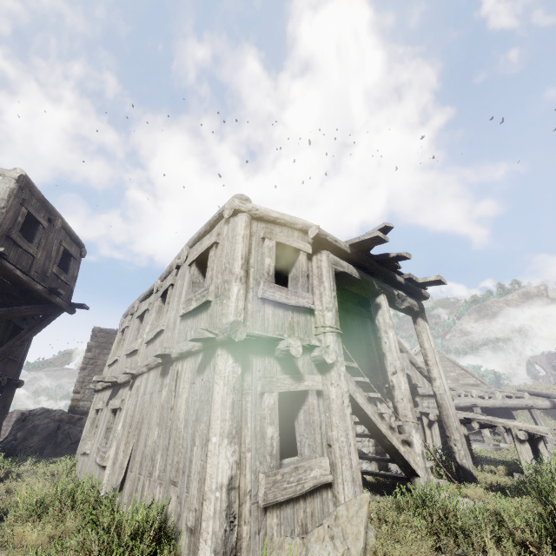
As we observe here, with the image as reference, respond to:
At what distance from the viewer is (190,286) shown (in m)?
5.89

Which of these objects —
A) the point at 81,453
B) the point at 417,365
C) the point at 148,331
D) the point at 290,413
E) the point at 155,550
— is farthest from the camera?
the point at 417,365

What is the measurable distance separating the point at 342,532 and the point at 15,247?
37.5 feet

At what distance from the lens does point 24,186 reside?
9094mm

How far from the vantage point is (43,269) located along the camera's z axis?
10.2 metres

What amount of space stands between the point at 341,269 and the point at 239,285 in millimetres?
2847

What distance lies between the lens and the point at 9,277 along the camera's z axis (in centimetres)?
948

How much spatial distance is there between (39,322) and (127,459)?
9.00 metres

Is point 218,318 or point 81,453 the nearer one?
point 218,318

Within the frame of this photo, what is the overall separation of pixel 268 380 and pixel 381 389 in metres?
6.70

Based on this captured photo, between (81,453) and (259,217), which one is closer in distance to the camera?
(259,217)

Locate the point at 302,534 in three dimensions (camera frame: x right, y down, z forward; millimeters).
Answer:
(328, 3402, 3684)

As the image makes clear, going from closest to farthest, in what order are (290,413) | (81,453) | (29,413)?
1. (290,413)
2. (81,453)
3. (29,413)

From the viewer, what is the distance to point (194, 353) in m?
4.60

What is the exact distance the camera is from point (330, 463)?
448 cm

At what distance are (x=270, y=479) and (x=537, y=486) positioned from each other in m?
3.79

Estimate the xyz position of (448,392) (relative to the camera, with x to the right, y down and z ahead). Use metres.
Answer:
(4.70, 3.14, 7.65)

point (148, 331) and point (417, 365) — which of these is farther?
point (417, 365)

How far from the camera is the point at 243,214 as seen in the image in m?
5.31

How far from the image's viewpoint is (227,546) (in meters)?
2.98

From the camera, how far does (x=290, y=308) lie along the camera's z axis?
5.30m

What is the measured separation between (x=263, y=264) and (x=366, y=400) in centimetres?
331

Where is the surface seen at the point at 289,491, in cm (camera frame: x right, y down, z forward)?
(16, 284, 371)
